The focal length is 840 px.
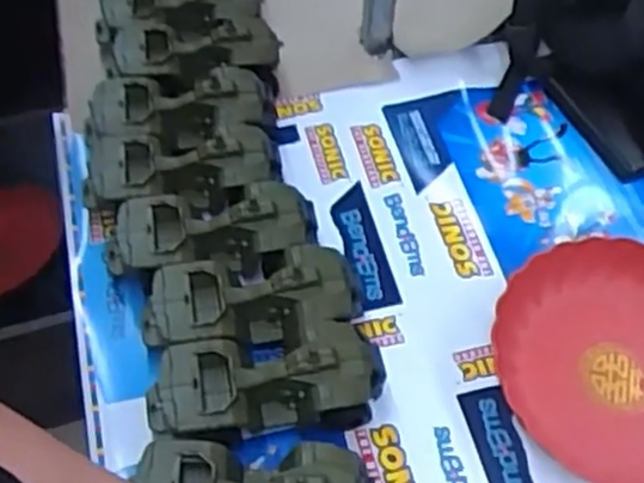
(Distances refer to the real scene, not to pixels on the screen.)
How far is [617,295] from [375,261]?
0.749 ft

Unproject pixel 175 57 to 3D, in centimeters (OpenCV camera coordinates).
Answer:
(-15.5, -19.3, 87.7)

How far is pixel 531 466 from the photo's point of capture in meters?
0.71

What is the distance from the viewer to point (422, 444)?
2.365ft

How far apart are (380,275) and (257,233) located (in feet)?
0.45

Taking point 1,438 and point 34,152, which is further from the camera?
point 34,152

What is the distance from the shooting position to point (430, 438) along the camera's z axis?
2.376 ft

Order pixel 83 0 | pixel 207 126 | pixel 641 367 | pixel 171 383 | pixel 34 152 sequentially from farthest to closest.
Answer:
1. pixel 34 152
2. pixel 83 0
3. pixel 207 126
4. pixel 641 367
5. pixel 171 383

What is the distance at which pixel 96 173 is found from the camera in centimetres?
79.6

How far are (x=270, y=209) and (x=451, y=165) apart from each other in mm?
226

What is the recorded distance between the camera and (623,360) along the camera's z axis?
2.518 ft

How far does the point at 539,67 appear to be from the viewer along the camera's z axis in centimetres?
95.8

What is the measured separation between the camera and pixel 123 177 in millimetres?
792

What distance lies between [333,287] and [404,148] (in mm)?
234

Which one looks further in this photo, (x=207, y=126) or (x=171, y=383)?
(x=207, y=126)

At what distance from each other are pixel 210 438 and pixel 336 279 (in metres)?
0.17

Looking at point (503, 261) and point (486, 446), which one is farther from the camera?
point (503, 261)

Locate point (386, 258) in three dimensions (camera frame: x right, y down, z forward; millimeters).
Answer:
(64, 17, 827)

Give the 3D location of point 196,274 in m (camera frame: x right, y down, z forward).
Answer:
(-0.111, 0.029, 0.737)

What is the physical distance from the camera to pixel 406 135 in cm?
91.1

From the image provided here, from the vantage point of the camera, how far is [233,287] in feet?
2.40

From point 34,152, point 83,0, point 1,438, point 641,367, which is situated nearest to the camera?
point 1,438

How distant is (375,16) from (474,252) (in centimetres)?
30.7
